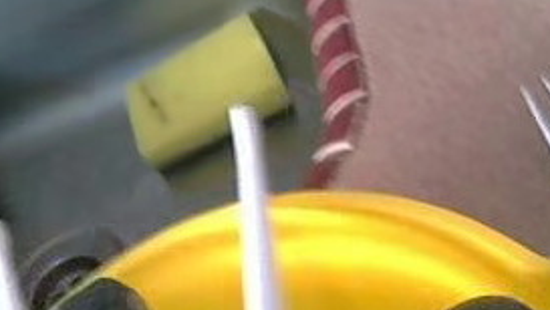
Query: From the point of view of a person staring straight into this camera, is the bowl at 377,266 toward their right or left?
Result: left
Query: For someone standing behind the camera and looking the same way, is the bowl at 377,266 to their left or right?
Result: right
